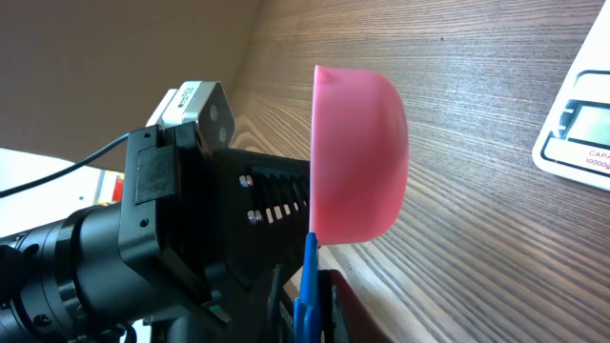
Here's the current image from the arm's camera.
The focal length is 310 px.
Is a right pan the correct fix for the scale at (570, 153) being off-centre?
A: no
B: yes
B
Should a planner that only sees the left half of the picture be able to grasp the scale at (570, 153)?
A: no
B: yes
A
